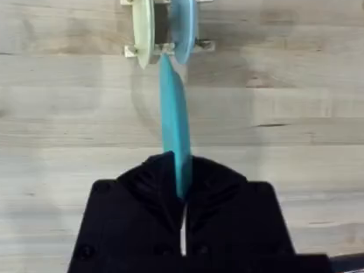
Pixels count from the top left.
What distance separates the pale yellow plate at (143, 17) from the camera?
15 inches
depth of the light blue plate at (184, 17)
14 inches
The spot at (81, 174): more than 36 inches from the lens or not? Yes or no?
No
